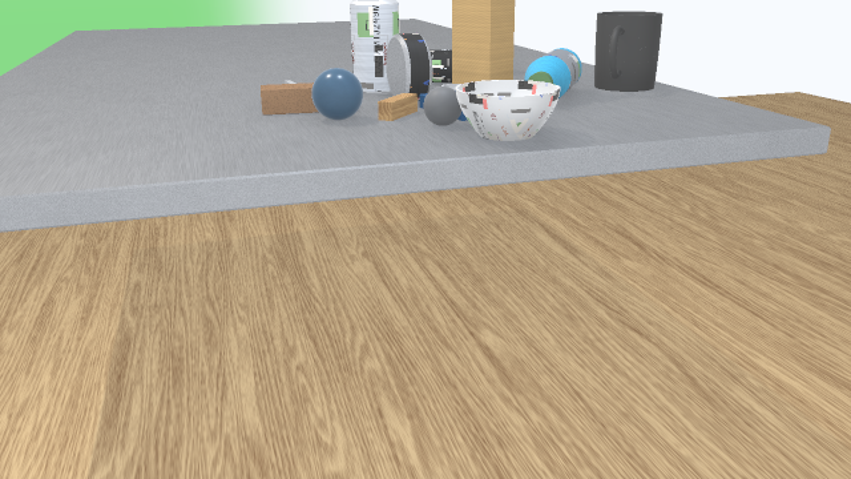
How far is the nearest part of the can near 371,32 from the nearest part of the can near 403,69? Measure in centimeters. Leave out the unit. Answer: 1.7
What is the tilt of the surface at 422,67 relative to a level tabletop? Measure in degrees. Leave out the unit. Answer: 82
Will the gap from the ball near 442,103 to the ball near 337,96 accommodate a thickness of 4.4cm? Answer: yes
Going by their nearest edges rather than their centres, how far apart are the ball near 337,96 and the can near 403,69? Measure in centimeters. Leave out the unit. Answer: 7.8
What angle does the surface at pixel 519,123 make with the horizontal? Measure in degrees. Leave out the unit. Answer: 59
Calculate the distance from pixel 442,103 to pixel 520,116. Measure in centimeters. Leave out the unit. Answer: 10.8
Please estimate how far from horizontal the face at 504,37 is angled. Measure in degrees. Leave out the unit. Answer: 90
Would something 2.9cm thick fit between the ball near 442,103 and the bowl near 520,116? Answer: no
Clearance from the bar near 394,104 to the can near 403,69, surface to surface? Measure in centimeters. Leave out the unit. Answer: 2.4
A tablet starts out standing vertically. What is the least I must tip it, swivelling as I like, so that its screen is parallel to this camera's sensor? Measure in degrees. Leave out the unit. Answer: 20
